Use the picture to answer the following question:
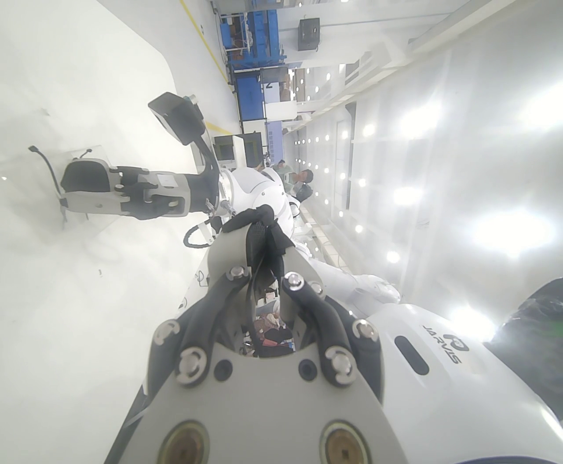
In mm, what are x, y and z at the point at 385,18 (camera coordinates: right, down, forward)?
(2256, -4188, 3866)

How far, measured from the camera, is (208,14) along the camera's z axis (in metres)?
3.894

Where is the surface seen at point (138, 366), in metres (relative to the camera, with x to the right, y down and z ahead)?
(-0.223, 0.230, 0.332)

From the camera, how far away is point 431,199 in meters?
3.953

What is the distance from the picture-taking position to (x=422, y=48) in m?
3.786

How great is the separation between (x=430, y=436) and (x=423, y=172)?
192.98 inches

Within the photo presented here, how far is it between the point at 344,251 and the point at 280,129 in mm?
4397

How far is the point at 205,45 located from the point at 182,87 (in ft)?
6.273

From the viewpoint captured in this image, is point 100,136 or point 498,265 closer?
point 100,136

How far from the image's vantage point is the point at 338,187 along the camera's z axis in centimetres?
657.6

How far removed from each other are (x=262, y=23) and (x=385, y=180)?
4.541 metres

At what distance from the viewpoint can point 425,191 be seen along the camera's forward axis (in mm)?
4033

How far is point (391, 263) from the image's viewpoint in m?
4.945

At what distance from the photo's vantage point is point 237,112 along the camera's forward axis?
19.142 feet

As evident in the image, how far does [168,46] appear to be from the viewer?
2176mm

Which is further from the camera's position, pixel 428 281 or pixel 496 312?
pixel 428 281

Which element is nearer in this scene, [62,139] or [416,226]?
[62,139]
